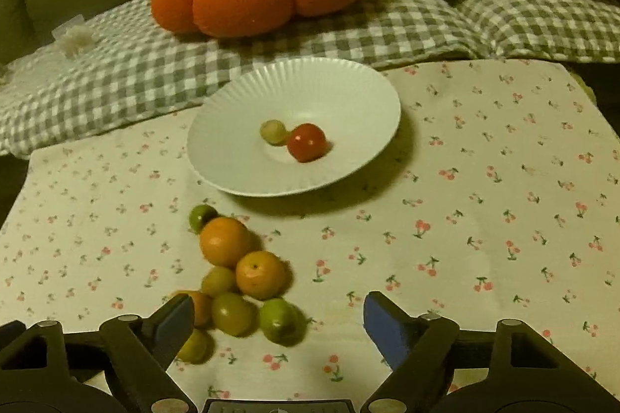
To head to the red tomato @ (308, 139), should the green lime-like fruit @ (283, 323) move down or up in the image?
Up
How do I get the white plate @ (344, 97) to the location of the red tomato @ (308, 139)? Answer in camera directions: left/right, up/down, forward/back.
0.042 m left; 0.055 m down; 0.045 m back
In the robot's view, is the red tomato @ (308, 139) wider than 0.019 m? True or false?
True
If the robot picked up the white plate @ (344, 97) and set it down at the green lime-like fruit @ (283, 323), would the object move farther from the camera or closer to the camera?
Closer
